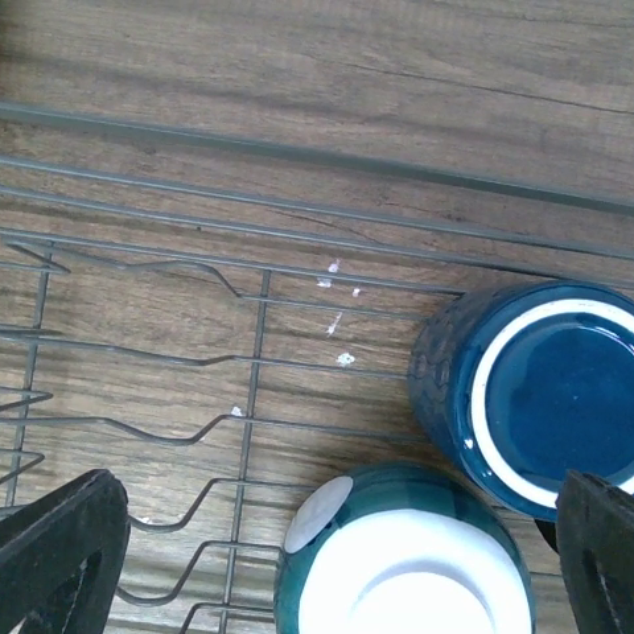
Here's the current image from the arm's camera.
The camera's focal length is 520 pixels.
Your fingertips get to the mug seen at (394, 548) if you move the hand two centimetres right, nine centimetres down and seven centimetres forward.
